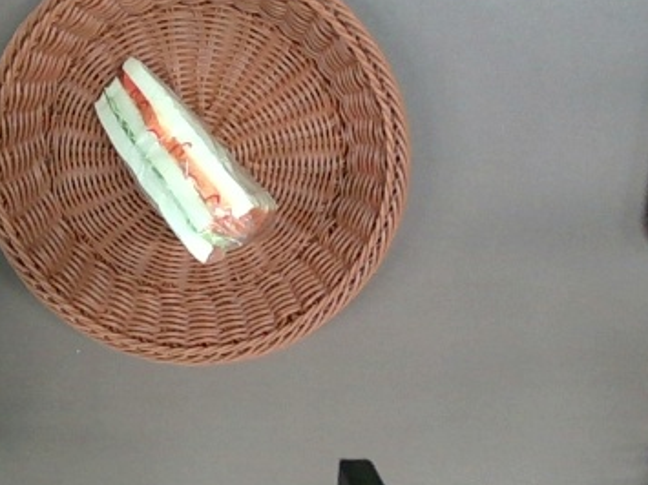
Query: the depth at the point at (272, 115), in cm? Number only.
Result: 50
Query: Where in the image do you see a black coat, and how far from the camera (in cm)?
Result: not found
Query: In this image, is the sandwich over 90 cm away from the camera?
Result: nope
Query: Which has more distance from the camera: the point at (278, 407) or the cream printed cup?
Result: not in frame
